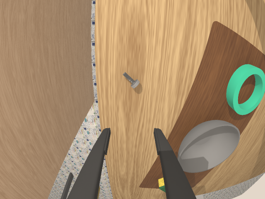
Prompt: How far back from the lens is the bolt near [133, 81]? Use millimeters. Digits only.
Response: 198

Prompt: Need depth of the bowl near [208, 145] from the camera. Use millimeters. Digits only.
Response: 265

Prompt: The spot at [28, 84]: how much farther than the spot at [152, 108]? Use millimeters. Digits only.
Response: 123

